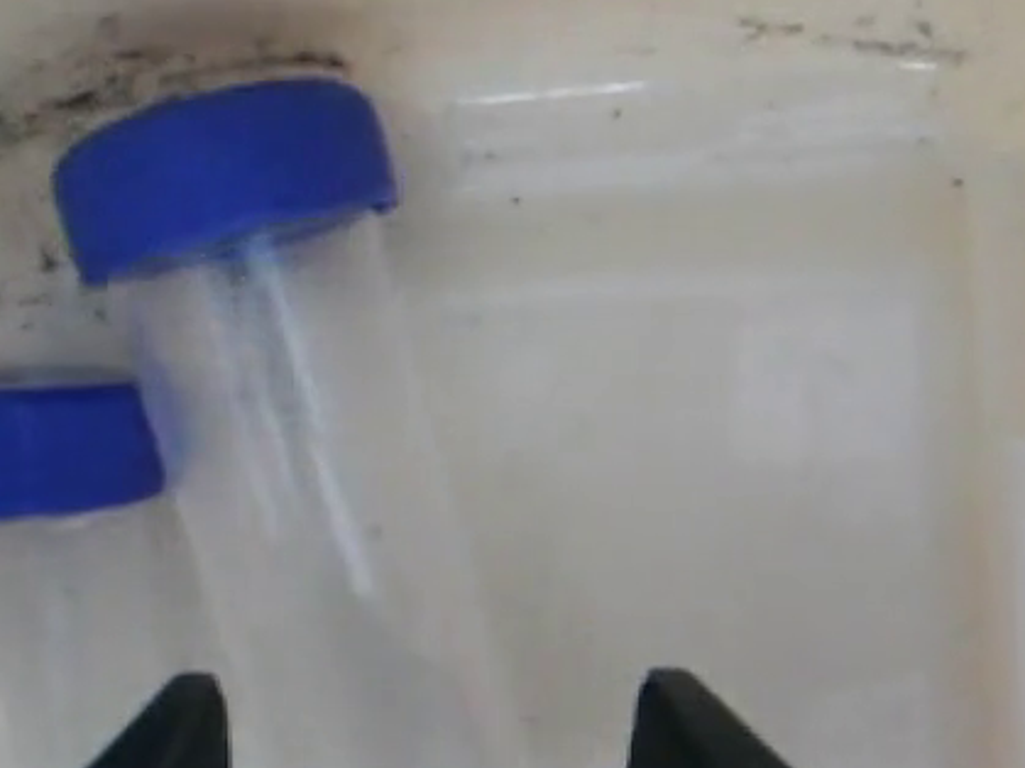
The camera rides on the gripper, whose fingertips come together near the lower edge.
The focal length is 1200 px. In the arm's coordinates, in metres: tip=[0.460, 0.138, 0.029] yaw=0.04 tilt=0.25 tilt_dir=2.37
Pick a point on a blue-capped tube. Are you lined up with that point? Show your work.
Blue-capped tube: at (299, 492)
Spot straight below the gripper: (474, 641)
Gap right in the image ≈ -0.022 m
Gap up in the image ≈ 0.019 m
Image right, in the arm's axes = (cos(yaw), sin(yaw)) = (cos(0.04), sin(0.04)) = (0.999, 0.040)
Image up, in the arm's axes = (-sin(yaw), cos(yaw)) = (-0.040, 0.999)
Move = gap right · image right + gap up · image up = -0.022 · (0.999, 0.040) + 0.019 · (-0.040, 0.999) = (-0.023, 0.018) m
Goal = tip + move = (0.460, 0.138) + (-0.023, 0.018) = (0.437, 0.156) m
Distance to move = √((-0.023)² + 0.018²) = 0.029 m
Lined up (within 0.02 m)? 0.029 ≥ 0.02, so no
